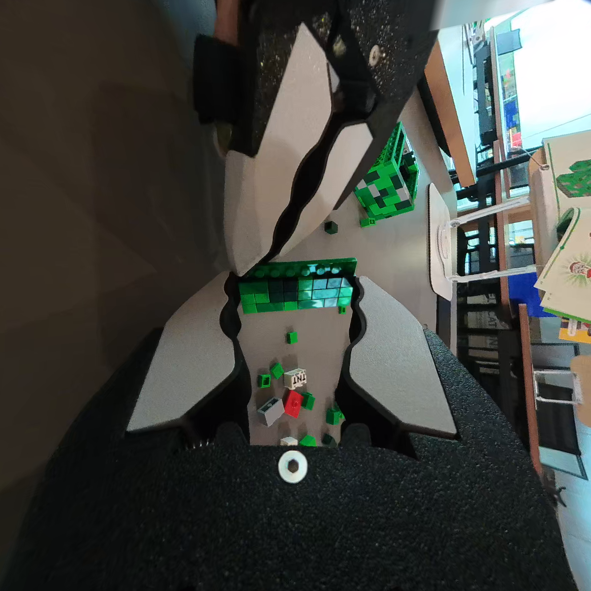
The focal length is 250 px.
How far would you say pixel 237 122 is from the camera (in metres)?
0.094

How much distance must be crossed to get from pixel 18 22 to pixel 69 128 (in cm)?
3.6

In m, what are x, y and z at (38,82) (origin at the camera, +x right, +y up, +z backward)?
(-0.100, 0.082, -0.096)

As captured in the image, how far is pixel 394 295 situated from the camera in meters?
0.339

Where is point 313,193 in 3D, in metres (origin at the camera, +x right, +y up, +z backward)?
(0.008, 0.048, -0.118)

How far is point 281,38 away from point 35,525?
0.422 ft

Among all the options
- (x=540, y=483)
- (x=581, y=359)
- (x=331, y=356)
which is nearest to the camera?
(x=540, y=483)

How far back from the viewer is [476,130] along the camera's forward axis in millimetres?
2404

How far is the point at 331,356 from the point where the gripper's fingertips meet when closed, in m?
0.111

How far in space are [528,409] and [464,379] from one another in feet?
5.602

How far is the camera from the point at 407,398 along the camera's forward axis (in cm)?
6.7

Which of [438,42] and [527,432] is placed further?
[527,432]

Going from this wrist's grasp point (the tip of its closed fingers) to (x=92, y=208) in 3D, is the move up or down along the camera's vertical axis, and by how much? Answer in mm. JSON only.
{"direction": "up", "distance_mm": 27}

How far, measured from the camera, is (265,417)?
0.514 feet

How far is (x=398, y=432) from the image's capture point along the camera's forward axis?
6.1 cm

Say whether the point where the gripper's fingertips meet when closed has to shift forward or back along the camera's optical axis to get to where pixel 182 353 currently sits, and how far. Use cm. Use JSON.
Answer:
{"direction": "back", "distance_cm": 6.4}

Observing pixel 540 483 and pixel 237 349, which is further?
pixel 237 349

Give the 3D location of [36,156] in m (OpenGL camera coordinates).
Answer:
(-0.099, 0.053, -0.095)

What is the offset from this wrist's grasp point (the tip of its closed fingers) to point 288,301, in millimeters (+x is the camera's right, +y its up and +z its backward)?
(-4, -13, 0)

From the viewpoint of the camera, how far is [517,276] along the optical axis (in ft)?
4.898

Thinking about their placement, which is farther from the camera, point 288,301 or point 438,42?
point 438,42

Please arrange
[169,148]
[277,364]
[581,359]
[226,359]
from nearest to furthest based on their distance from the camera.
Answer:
[226,359], [169,148], [277,364], [581,359]

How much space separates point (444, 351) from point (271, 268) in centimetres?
8.5

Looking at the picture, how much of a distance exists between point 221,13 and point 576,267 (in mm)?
487

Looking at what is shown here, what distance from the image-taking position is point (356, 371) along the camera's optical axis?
0.074 metres

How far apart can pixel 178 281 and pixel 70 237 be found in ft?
0.147

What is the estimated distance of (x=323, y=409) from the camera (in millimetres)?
213
